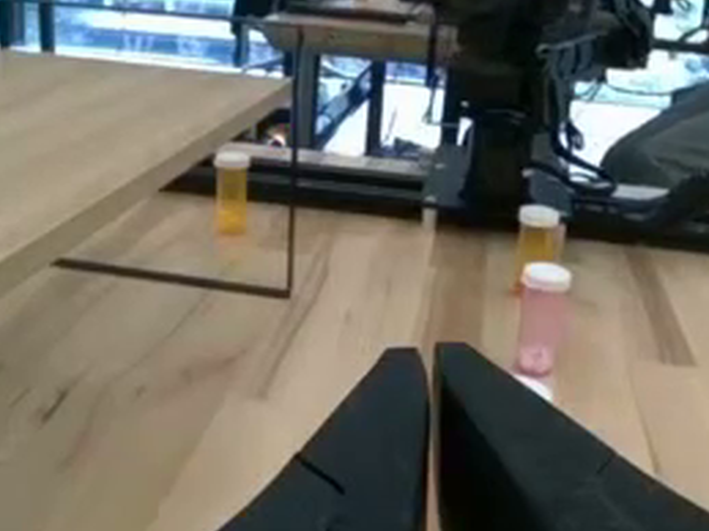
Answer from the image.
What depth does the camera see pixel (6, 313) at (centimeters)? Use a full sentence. Along the camera's viewing axis, pixel (6, 313) is 54.2 centimeters out.
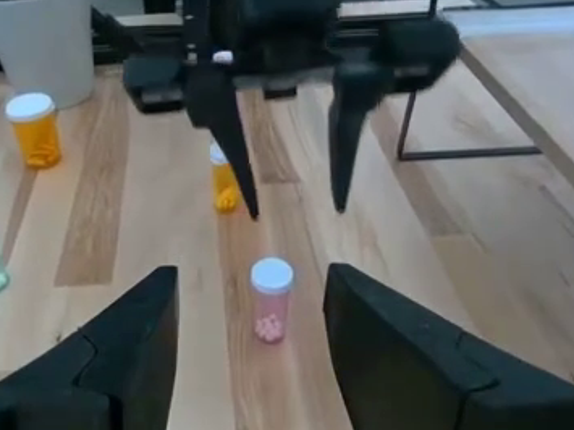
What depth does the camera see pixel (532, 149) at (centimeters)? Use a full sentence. Along the camera's viewing axis, pixel (532, 149) is 57.2 centimeters out.
